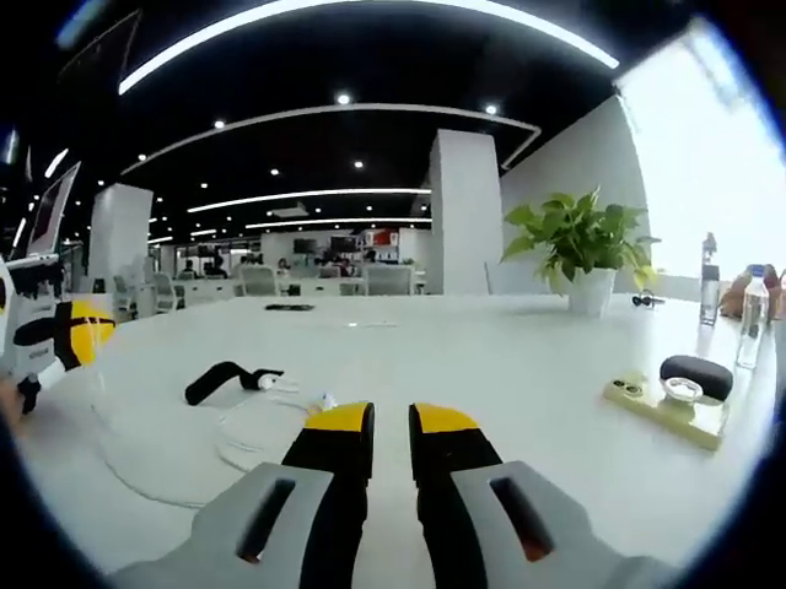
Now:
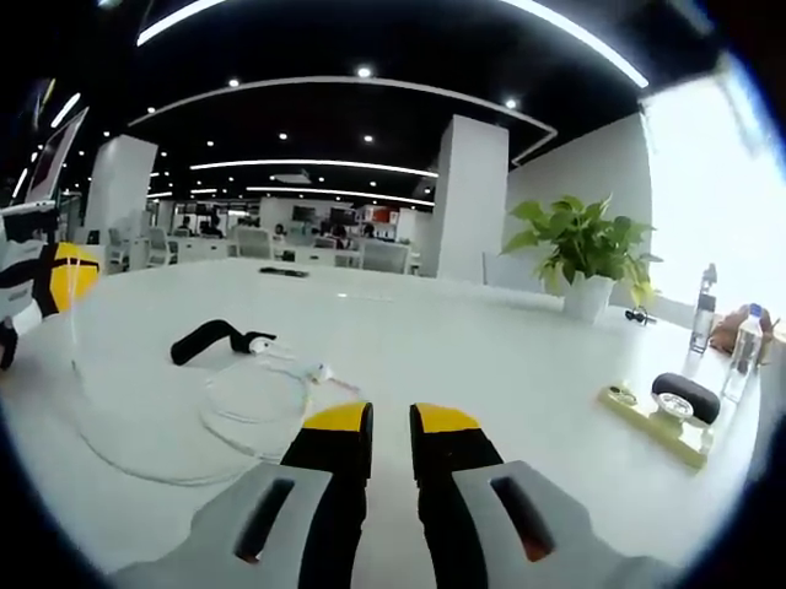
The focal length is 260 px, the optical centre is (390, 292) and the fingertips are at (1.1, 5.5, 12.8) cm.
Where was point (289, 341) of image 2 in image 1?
[295, 376]
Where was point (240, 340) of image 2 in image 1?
[248, 378]
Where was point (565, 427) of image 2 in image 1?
[569, 428]
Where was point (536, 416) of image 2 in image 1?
[539, 421]
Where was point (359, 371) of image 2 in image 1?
[363, 396]
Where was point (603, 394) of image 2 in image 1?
[608, 390]
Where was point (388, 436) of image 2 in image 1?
[390, 454]
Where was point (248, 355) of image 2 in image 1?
[258, 391]
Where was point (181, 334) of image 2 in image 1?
[193, 377]
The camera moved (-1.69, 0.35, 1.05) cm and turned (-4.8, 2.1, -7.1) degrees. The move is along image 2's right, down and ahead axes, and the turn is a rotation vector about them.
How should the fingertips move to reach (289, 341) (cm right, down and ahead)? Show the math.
Match in image 1: (295, 376)
Lens distortion: too large to triangulate
Estimated depth ≈ 26.4 cm
Right of the camera ≈ -11.0 cm
Down from the camera ≈ 5.4 cm
Offset = (right, down, depth) - fingertips = (-11.0, 5.4, 26.4) - (1.1, 5.5, 12.8) = (-12.1, -0.1, 13.6) cm
Between the fingers? no
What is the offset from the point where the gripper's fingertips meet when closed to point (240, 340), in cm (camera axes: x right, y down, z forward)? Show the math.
Match in image 1: (248, 378)
Lens distortion: too large to triangulate
Estimated depth ≈ 21.1 cm
Right of the camera ≈ -14.1 cm
Down from the camera ≈ 4.5 cm
Offset = (right, down, depth) - fingertips = (-14.1, 4.5, 21.1) - (1.1, 5.5, 12.8) = (-15.2, -1.0, 8.3) cm
Between the fingers? no
